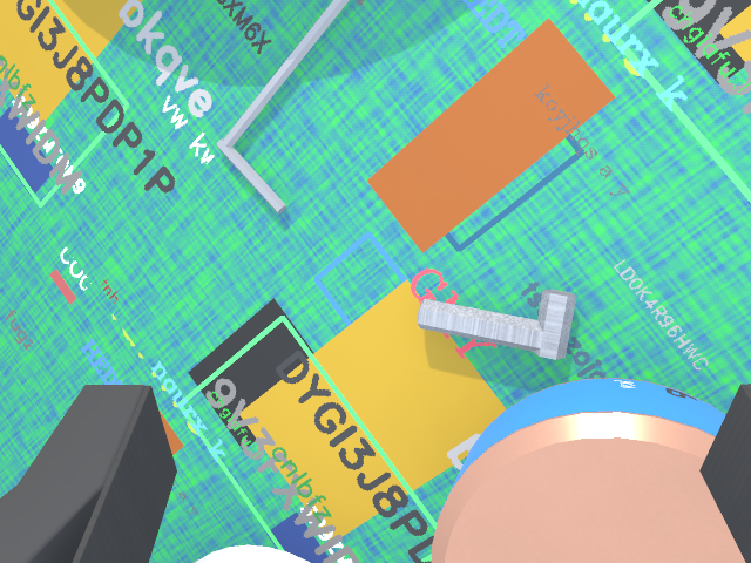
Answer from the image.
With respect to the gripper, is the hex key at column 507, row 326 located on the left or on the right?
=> Right
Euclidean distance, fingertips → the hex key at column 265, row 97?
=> Around 4.6 in
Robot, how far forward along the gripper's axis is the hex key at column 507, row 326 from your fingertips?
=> Around 2.2 in
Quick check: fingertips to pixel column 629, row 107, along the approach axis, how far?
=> Around 3.1 in
